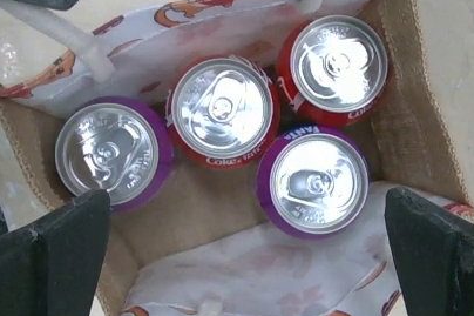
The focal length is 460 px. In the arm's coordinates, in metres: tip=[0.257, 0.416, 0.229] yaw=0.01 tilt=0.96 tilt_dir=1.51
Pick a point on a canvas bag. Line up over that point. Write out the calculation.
Canvas bag: at (200, 241)
Going straight down, the gripper lands at: (224, 184)
Gap right in the image ≈ -0.019 m
Gap up in the image ≈ -0.044 m
Image right, in the arm's axes = (cos(yaw), sin(yaw)) = (cos(0.01), sin(0.01)) = (1.000, 0.010)
Image up, in the arm's axes = (-sin(yaw), cos(yaw)) = (-0.010, 1.000)
Move = gap right * image right + gap up * image up = -0.019 * (1.000, 0.010) + (-0.044) * (-0.010, 1.000) = (-0.019, -0.044) m
Target = tip + move = (0.257, 0.416) + (-0.019, -0.044) = (0.238, 0.372) m
Length of the move = sqrt((-0.019)^2 + (-0.044)^2) = 0.048 m
Lined up before the move (within 0.02 m)? 0.048 >= 0.02, so no
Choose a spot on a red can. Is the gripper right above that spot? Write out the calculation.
Red can: at (332, 64)
Going straight down, the gripper lands at: (224, 184)
Gap right in the image ≈ 0.055 m
Gap up in the image ≈ 0.066 m
Image right, in the arm's axes = (cos(yaw), sin(yaw)) = (cos(0.01), sin(0.01)) = (1.000, 0.010)
Image up, in the arm's axes = (-sin(yaw), cos(yaw)) = (-0.010, 1.000)
Move = gap right * image right + gap up * image up = 0.055 * (1.000, 0.010) + 0.066 * (-0.010, 1.000) = (0.054, 0.067) m
Target = tip + move = (0.257, 0.416) + (0.054, 0.067) = (0.311, 0.483) m
Length of the move = sqrt(0.054^2 + 0.067^2) = 0.086 m
Lined up (within 0.02 m)? 0.086 >= 0.02, so no
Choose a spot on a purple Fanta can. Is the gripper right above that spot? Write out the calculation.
Purple Fanta can: at (311, 182)
Going straight down, the gripper lands at: (224, 184)
Gap right in the image ≈ 0.042 m
Gap up in the image ≈ 0.003 m
Image right, in the arm's axes = (cos(yaw), sin(yaw)) = (cos(0.01), sin(0.01)) = (1.000, 0.010)
Image up, in the arm's axes = (-sin(yaw), cos(yaw)) = (-0.010, 1.000)
Move = gap right * image right + gap up * image up = 0.042 * (1.000, 0.010) + 0.003 * (-0.010, 1.000) = (0.042, 0.003) m
Target = tip + move = (0.257, 0.416) + (0.042, 0.003) = (0.299, 0.419) m
Length of the move = sqrt(0.042^2 + 0.003^2) = 0.042 m
Lined up (within 0.02 m)? 0.042 >= 0.02, so no
